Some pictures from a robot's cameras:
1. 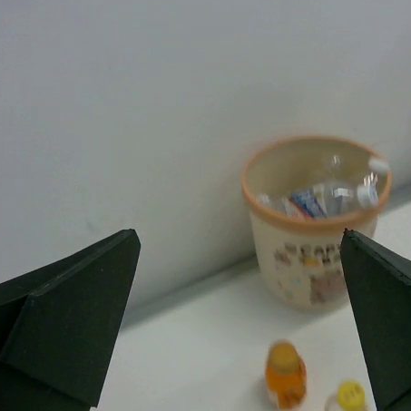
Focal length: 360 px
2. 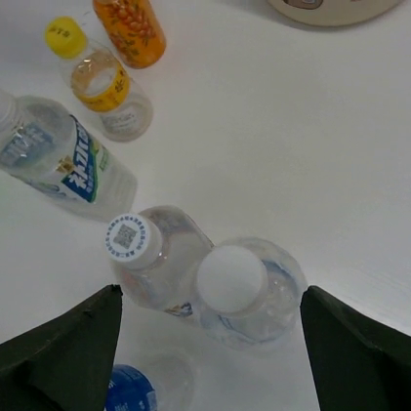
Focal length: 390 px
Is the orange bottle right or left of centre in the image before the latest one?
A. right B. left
A
